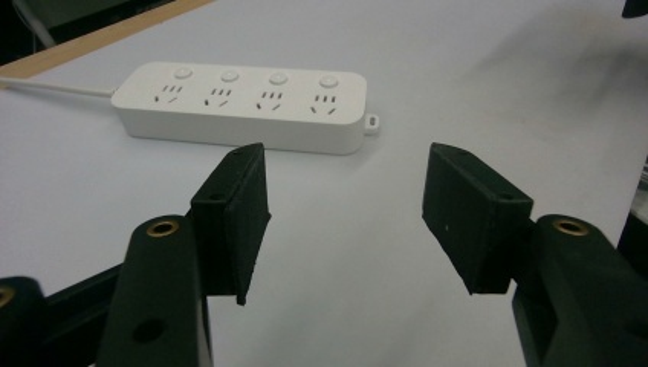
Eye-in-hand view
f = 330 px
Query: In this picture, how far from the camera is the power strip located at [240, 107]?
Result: 25.4 centimeters
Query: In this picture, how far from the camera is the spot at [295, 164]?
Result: 25.6 centimeters
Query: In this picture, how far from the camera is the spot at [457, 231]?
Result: 9.2 centimeters
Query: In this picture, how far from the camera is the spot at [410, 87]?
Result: 31.4 centimeters
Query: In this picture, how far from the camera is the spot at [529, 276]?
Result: 7.5 centimeters
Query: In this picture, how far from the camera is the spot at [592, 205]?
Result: 22.4 centimeters
